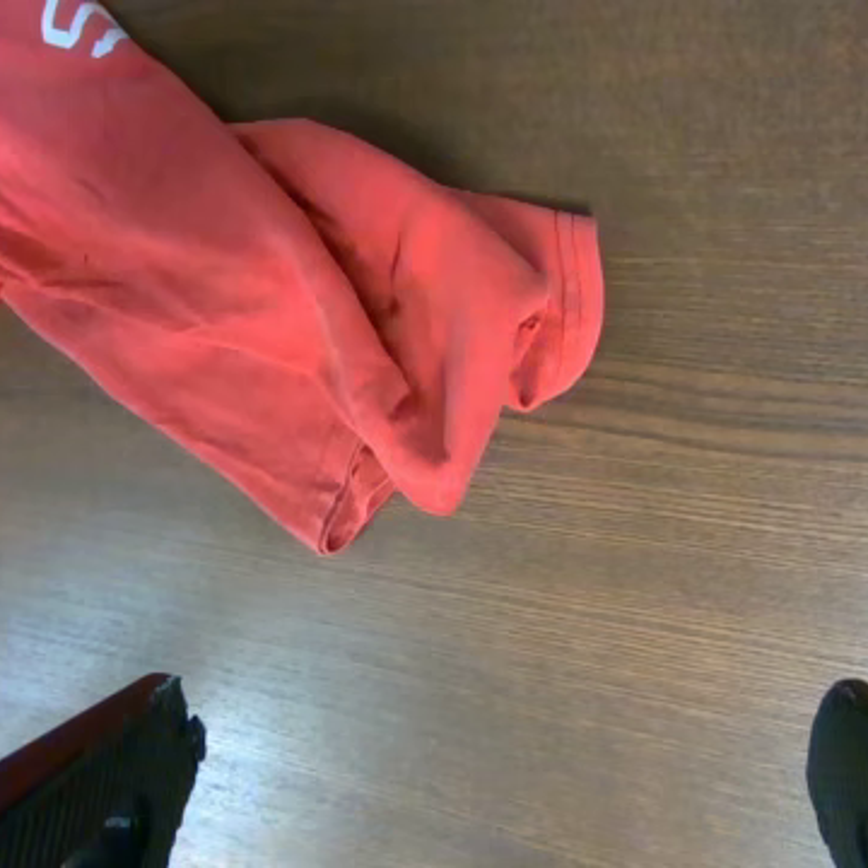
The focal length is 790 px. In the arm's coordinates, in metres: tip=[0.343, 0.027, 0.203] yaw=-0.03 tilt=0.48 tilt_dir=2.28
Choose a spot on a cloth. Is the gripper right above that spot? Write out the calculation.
Cloth: at (312, 305)
Where the gripper would land: (692, 483)
Error right in the picture ≈ -0.147 m
Error up in the picture ≈ 0.068 m
Picture right, in the arm's axes = (cos(yaw), sin(yaw)) = (cos(-0.03), sin(-0.03)) = (1.000, -0.030)
Picture up, in the arm's axes = (-sin(yaw), cos(yaw)) = (0.030, 1.000)
Move = error right * picture right + error up * picture up = -0.147 * (1.000, -0.030) + 0.068 * (0.030, 1.000) = (-0.145, 0.072) m
Target = tip + move = (0.343, 0.027) + (-0.145, 0.072) = (0.198, 0.099) m
Distance to move = sqrt((-0.145)^2 + 0.072^2) = 0.162 m
Lined up (within 0.02 m)? 0.162 >= 0.02, so no
